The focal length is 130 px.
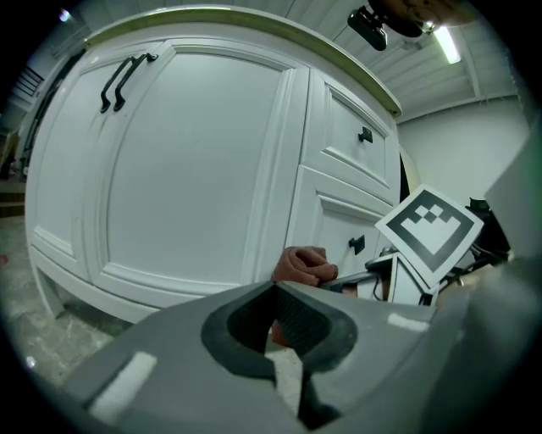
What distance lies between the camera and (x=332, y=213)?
190mm

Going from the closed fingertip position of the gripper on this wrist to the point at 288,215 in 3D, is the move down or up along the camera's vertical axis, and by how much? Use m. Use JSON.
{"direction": "up", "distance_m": 0.056}

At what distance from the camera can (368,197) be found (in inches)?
8.34

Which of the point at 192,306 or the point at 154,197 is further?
the point at 154,197

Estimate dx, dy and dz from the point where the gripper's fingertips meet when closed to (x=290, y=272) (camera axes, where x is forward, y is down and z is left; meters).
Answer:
(0.014, 0.003, -0.010)

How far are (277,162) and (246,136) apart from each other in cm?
5.1

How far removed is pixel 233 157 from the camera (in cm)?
14.0

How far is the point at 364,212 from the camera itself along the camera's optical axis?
0.689ft

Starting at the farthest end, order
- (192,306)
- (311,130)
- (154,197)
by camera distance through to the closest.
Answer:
(311,130), (154,197), (192,306)

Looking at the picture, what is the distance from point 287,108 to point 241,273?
0.240 m

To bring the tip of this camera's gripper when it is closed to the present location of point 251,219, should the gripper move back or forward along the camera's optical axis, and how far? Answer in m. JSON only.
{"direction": "forward", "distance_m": 0.042}

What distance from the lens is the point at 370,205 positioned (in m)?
0.216

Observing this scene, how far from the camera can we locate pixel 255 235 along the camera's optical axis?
0.153 metres

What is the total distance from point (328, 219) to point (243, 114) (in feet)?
0.636

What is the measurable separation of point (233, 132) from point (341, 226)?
215mm

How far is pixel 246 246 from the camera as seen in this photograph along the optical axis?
15.3 cm

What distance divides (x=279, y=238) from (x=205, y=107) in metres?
0.197

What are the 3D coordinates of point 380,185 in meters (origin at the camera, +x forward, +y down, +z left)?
(0.232, -0.073, -0.244)

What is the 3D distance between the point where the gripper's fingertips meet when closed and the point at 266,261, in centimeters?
5.1

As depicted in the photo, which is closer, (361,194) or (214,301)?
(214,301)

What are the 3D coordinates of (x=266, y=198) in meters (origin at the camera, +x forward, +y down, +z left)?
(0.153, -0.023, 0.007)

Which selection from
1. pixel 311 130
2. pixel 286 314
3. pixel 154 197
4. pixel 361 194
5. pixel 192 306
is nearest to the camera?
pixel 192 306

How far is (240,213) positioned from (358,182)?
0.698 feet

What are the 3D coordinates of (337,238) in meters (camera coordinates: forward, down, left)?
(0.201, 0.035, -0.110)

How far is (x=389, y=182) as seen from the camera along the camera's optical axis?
24.8cm

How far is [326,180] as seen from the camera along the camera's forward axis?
174mm

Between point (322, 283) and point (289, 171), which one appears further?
point (289, 171)
